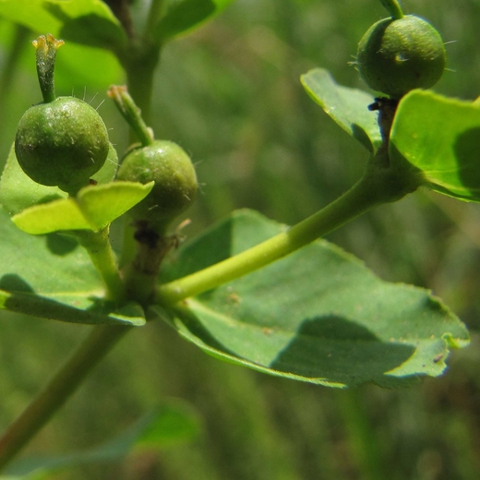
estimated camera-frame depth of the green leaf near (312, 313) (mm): 49
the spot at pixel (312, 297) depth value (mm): 50
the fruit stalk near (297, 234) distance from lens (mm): 42
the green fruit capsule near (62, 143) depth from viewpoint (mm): 36
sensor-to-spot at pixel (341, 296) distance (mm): 50
